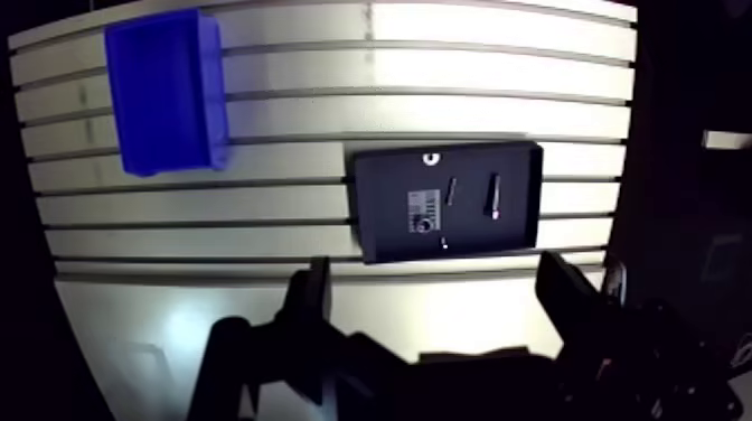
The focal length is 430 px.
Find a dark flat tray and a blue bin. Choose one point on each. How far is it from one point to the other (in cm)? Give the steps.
Dark flat tray: pixel (378, 228), depth ≈ 49.6 cm
Blue bin: pixel (169, 91), depth ≈ 43.0 cm
Offset across the image ≈ 27.9 cm
Depth offset = 49.6 - 43.0 = 6.6 cm
Straight-line distance = √(offset across the image² + depth offset²) = √(27.9² + 6.6²) = 28.7 cm
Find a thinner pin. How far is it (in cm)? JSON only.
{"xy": [450, 190], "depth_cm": 47.8}
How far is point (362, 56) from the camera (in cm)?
42.7
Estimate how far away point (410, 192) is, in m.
0.481
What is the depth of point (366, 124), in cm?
45.6
